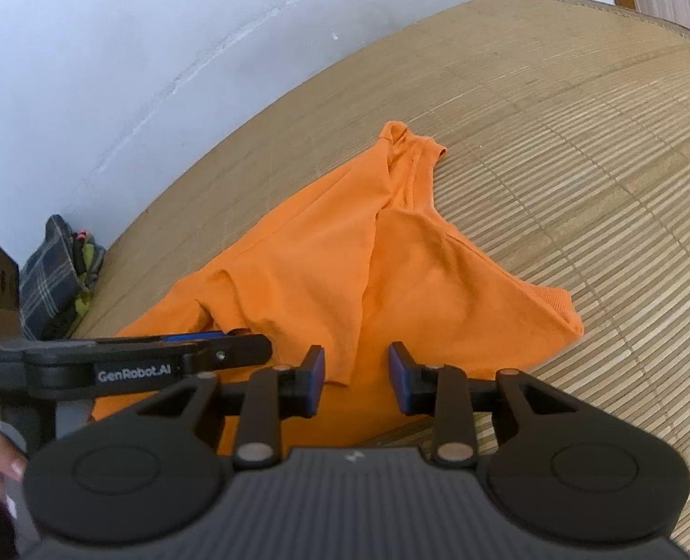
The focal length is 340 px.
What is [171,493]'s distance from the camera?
0.043 meters

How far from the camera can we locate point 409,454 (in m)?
0.059

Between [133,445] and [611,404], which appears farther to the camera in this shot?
[611,404]

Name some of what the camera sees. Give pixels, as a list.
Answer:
- bamboo mat (581,181)

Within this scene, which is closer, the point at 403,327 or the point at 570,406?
the point at 570,406

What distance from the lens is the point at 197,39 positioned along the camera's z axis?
1.513 ft

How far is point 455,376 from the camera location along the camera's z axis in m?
0.095

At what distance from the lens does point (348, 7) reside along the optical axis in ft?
1.538

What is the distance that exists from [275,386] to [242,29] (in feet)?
2.083

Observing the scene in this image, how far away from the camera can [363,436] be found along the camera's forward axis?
0.144 metres

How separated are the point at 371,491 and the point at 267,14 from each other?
67.0cm

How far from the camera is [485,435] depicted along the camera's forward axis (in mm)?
122

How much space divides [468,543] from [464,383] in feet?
0.190

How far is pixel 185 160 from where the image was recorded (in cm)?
61.2

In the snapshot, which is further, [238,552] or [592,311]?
[592,311]

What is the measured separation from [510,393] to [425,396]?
28mm

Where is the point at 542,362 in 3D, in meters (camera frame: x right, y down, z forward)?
(0.086, 0.035, 0.128)

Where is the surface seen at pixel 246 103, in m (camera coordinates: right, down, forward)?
(-0.188, -0.335, 0.566)
